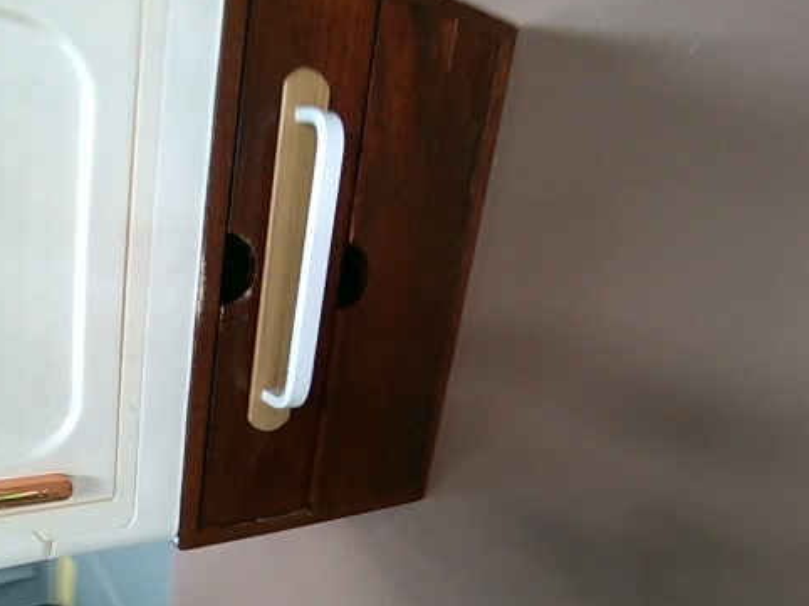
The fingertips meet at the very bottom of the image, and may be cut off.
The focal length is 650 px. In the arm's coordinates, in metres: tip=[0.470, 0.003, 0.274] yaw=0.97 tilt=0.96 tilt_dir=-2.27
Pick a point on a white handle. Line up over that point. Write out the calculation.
White handle: pixel (326, 125)
Going straight down, the gripper lands at: (742, 463)
Offset right in the picture ≈ -0.140 m
Offset up in the picture ≈ 0.173 m
Picture right, in the arm's axes = (cos(yaw), sin(yaw)) = (cos(0.97), sin(0.97)) = (0.565, 0.825)
Picture up, in the arm's axes = (-sin(yaw), cos(yaw)) = (-0.825, 0.565)
Move = offset right × picture right + offset up × picture up = -0.140 × (0.565, 0.825) + 0.173 × (-0.825, 0.565) = (-0.222, -0.018) m
Goal = tip + move = (0.470, 0.003) + (-0.222, -0.018) = (0.248, -0.015) m
Distance to move = √((-0.222)² + (-0.018)²) = 0.223 m
Lined up to begin with (within 0.02 m)? 0.223 ≥ 0.02, so no
